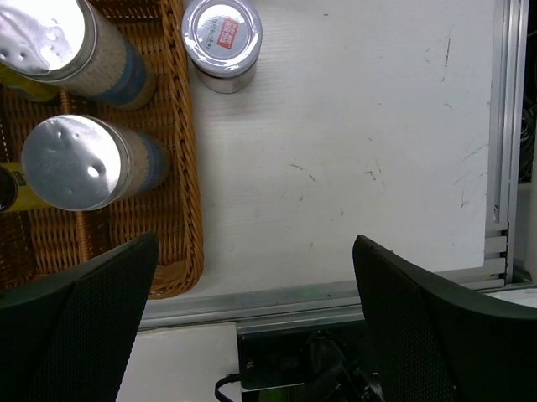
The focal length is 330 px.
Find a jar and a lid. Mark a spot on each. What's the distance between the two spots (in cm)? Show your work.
Jar: at (62, 45), depth ≈ 18.3 cm
Lid: at (222, 29), depth ≈ 24.7 cm
Offset across the image ≈ 9.2 cm
Depth offset = 24.7 − 18.3 = 6.4 cm
Distance = √(offset across the image² + depth offset²) = √(9.2² + 6.4²) = 11.2 cm
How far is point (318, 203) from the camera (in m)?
0.375
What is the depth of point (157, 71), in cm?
33.0
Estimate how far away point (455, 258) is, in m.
0.403
